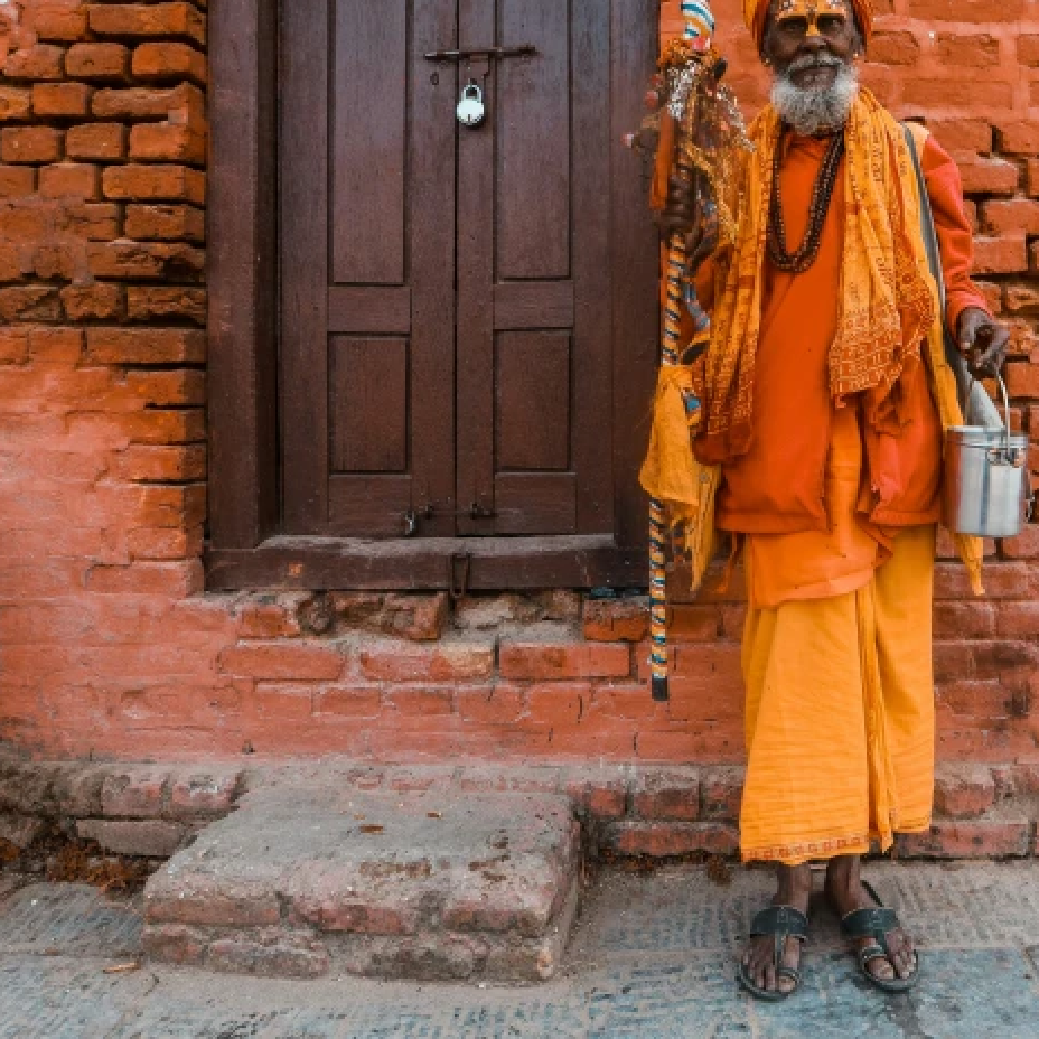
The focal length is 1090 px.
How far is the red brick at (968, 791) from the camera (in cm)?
294.1
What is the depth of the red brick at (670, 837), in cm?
293.8
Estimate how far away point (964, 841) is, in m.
2.93
